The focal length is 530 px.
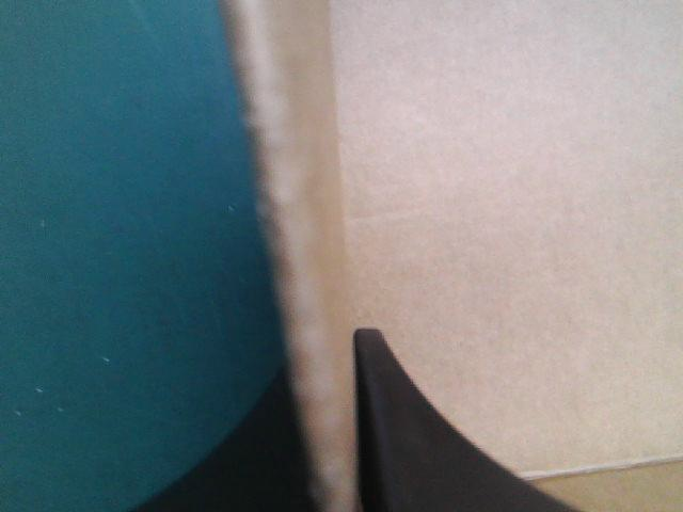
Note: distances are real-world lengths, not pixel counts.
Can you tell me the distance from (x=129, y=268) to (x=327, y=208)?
0.075 m

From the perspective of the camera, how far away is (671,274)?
0.578 feet

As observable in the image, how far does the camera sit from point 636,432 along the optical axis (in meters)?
0.185

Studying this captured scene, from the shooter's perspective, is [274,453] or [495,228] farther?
[495,228]

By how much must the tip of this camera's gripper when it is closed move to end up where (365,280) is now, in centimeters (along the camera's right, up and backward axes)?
(0.8, 1.4, -5.9)

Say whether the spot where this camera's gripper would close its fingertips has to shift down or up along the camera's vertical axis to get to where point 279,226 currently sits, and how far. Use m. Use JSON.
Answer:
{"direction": "up", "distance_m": 0.033}

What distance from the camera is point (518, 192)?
0.569 feet

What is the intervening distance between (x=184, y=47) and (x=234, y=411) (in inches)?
5.12

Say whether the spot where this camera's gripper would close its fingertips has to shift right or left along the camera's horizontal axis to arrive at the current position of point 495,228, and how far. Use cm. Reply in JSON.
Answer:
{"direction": "right", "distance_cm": 5.1}

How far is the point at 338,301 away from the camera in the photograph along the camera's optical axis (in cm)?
18.0

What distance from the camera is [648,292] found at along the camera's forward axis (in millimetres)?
177

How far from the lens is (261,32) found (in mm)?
165

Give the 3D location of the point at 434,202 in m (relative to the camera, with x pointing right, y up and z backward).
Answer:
(0.032, 0.009, -0.175)

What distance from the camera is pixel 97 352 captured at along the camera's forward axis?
7.67 inches

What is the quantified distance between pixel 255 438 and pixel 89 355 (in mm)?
145

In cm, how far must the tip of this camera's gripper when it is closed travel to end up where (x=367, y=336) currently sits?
1.3

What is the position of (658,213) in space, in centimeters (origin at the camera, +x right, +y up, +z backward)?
(10.4, 0.5, -17.3)

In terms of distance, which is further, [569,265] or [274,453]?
[569,265]

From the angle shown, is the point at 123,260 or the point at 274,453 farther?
the point at 123,260

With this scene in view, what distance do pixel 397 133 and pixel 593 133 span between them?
0.203ft

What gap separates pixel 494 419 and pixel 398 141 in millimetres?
102

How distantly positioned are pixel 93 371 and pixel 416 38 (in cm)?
16.3

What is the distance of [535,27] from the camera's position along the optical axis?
0.165m

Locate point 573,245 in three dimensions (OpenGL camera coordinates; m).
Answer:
(0.078, -0.005, -0.175)

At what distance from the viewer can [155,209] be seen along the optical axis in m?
0.185
